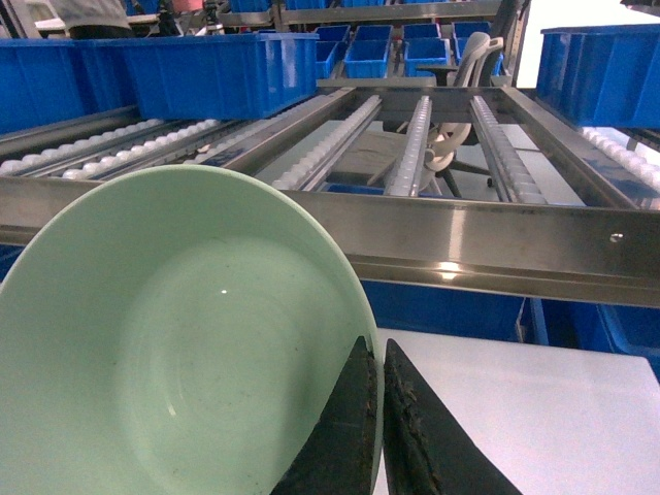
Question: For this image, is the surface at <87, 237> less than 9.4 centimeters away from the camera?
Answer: No

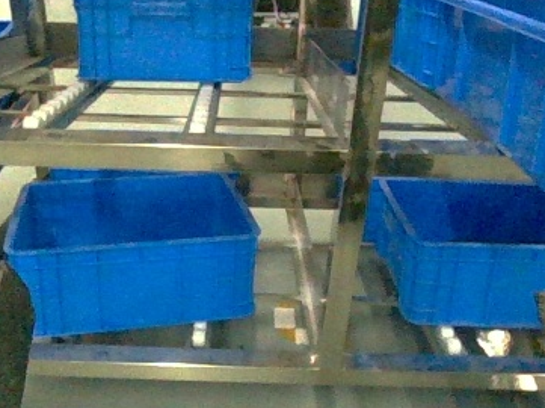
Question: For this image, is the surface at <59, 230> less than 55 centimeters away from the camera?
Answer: No

